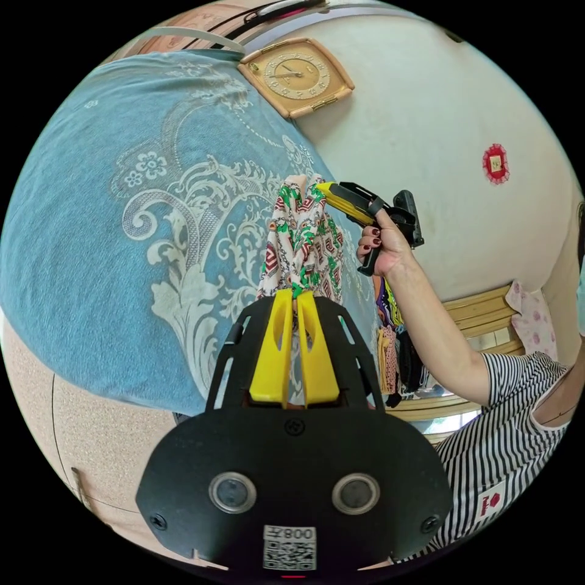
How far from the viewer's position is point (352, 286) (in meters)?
0.666

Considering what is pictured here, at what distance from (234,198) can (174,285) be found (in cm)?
16.6

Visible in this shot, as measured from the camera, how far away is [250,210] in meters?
0.253

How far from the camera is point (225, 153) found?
0.728 feet

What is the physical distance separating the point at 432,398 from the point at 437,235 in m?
1.619

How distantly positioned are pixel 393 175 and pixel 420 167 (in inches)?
7.16

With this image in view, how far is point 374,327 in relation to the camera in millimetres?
897

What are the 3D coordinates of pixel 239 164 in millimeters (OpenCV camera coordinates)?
(-99, -241, 249)

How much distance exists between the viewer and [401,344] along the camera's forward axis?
1294 mm

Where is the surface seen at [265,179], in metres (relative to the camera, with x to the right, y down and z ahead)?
(-0.059, -0.246, 0.308)

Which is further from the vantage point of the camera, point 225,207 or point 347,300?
point 347,300

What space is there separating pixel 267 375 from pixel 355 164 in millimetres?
1099

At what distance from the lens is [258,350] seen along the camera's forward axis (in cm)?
7.9

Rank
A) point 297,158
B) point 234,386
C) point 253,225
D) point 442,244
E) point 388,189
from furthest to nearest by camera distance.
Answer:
point 442,244
point 388,189
point 297,158
point 253,225
point 234,386

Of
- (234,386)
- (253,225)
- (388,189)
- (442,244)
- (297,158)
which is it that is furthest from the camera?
(442,244)

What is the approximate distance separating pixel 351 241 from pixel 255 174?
658mm

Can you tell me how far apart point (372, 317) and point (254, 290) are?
840 millimetres

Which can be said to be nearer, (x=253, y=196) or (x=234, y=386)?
(x=234, y=386)

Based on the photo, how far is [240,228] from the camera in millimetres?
227

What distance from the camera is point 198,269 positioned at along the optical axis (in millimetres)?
165

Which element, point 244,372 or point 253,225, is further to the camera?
point 253,225

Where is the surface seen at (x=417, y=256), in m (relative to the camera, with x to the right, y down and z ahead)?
(1.070, -0.344, 1.226)

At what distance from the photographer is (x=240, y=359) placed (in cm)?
7.4
